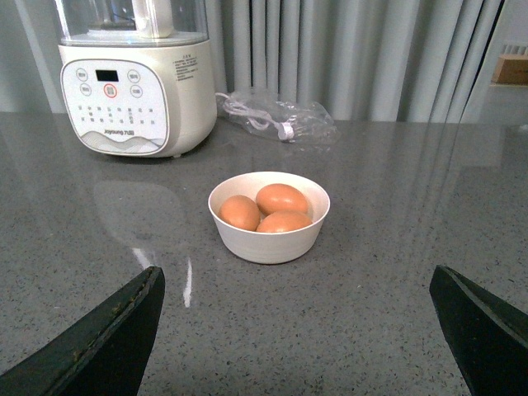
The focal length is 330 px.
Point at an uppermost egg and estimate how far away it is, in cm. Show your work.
Pixel: (275, 197)
Opposite edges: (256, 199), (305, 197)
Apparent span = sqrt((305 - 256)**2 + (199 - 197)**2) = 49 px
True span ~ 5.3 cm
Depth = focal length * true span / apparent span = 330 * 5.3 / 49 = 35.7 cm
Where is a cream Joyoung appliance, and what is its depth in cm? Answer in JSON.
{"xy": [136, 74], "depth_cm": 42.7}
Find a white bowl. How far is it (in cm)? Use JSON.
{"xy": [261, 247], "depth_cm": 29.2}
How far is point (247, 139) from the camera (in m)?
0.612
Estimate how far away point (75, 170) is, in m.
0.492
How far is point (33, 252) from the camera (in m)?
0.328
